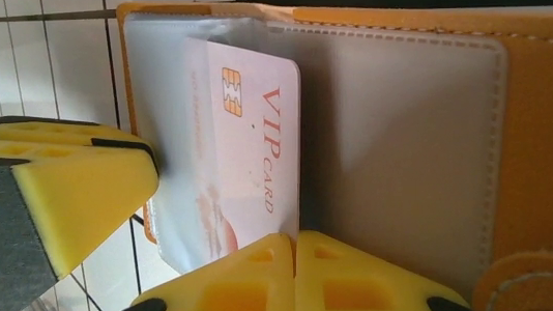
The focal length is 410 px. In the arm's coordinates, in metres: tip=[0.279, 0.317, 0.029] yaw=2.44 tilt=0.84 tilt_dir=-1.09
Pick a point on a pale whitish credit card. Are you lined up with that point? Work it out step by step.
Pale whitish credit card: at (251, 203)
Going straight down, the gripper lands at: (324, 240)
Gap right in the image ~ -0.015 m
Gap up in the image ~ 0.008 m
Image right, in the arm's axes = (cos(yaw), sin(yaw)) = (cos(2.44), sin(2.44)) = (-0.764, 0.645)
Image up, in the arm's axes = (-sin(yaw), cos(yaw)) = (-0.645, -0.764)
Move = gap right * image right + gap up * image up = -0.015 * (-0.764, 0.645) + 0.008 * (-0.645, -0.764) = (0.006, -0.016) m
Target = tip + move = (0.279, 0.317) + (0.006, -0.016) = (0.285, 0.301) m
Distance to move = sqrt(0.006**2 + (-0.016)**2) = 0.017 m
Lined up (within 0.02 m)? 0.017 < 0.02, so yes
